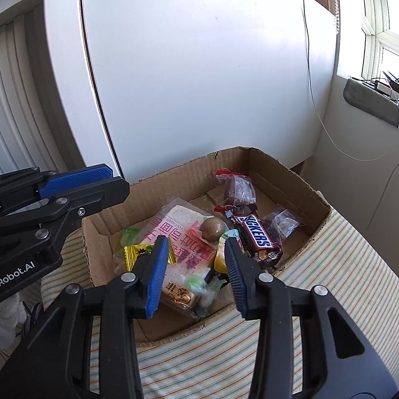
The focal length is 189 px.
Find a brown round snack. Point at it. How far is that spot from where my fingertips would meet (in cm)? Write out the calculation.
Where the fingertips would meet: pixel (196, 245), depth ≈ 12.9 cm
Brown round snack: pixel (212, 229), depth ≈ 18.9 cm
Ahead = object depth - fingertip depth = 18.9 - 12.9 = 6.0 cm
Right of the fingertips ≈ 1.7 cm
Down from the fingertips ≈ -0.1 cm
Total distance = √(ahead² + right² + down²) = √(6.0² + 1.7² + (-0.1)²) = 6.2 cm
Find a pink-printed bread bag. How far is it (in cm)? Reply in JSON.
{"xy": [184, 233], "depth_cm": 19.3}
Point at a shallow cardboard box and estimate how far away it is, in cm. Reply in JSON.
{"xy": [292, 181], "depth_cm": 22.9}
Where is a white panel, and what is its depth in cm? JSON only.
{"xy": [193, 77], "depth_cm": 21.9}
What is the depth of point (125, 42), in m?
0.146
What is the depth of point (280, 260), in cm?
20.0
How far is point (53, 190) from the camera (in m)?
0.103
